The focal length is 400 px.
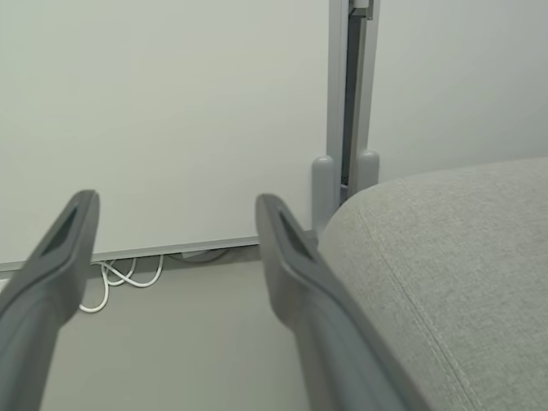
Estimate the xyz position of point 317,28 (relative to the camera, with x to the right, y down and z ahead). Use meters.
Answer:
(0.068, -0.279, 0.642)

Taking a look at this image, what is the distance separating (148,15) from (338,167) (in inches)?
16.89

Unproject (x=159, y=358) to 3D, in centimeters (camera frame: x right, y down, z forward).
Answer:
(-19.5, 26.3, 66.9)

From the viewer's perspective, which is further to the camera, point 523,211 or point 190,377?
point 190,377

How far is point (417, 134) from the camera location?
0.78m

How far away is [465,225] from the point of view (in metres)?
0.37

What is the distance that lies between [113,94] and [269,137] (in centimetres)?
28.2

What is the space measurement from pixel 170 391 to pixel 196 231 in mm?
298

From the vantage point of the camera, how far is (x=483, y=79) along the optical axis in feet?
2.43

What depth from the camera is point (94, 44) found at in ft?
1.90

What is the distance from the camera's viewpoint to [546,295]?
29.8 centimetres

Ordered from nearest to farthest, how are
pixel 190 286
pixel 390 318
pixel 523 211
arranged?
pixel 390 318, pixel 523 211, pixel 190 286

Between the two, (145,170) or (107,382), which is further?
(145,170)

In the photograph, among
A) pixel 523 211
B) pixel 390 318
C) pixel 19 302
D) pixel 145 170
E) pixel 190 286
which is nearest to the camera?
pixel 19 302

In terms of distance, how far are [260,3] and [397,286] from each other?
46.6 centimetres

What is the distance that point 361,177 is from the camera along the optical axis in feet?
2.60

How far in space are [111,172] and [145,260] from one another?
267 millimetres

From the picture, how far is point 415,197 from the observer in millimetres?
430

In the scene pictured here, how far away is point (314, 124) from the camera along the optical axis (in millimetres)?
726

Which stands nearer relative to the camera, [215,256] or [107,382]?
[107,382]

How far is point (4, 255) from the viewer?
29.37 inches

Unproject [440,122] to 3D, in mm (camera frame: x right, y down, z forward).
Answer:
(286, -147, 772)

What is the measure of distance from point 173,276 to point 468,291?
2.096 ft
